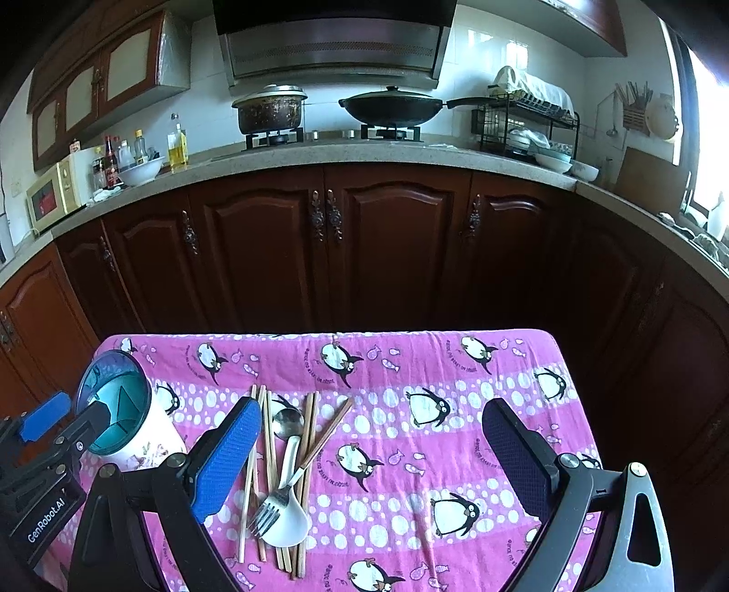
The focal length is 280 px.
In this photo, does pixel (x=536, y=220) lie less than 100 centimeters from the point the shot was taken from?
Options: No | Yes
Yes

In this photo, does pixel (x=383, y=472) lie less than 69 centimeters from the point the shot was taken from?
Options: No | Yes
Yes

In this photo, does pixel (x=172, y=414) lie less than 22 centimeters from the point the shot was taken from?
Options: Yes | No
No

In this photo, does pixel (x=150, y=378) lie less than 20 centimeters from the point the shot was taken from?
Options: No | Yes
No

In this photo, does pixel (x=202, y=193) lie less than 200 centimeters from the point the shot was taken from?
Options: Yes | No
Yes

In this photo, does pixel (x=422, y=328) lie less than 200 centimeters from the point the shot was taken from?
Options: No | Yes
Yes

